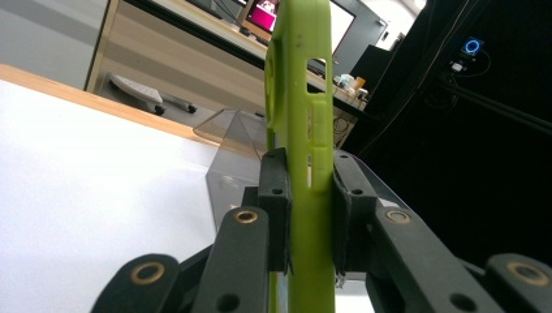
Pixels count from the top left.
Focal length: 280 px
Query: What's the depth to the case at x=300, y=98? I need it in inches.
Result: about 3.6 inches
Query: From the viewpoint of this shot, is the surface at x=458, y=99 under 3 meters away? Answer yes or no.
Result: yes
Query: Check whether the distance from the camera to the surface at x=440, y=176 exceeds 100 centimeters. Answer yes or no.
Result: yes
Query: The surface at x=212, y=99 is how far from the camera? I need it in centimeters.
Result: about 152.9 centimeters
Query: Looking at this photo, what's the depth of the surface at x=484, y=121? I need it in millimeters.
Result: about 1275 millimeters
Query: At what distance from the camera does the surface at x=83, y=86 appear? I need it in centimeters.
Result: about 127.5 centimeters
